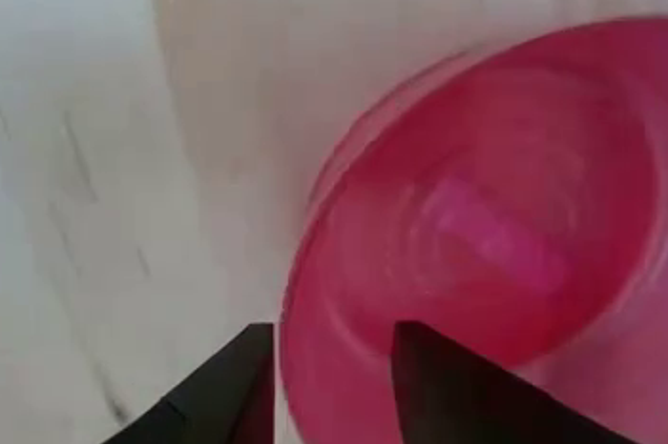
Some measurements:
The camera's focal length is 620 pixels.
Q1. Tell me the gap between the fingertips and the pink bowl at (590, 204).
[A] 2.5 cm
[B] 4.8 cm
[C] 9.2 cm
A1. [C] 9.2 cm

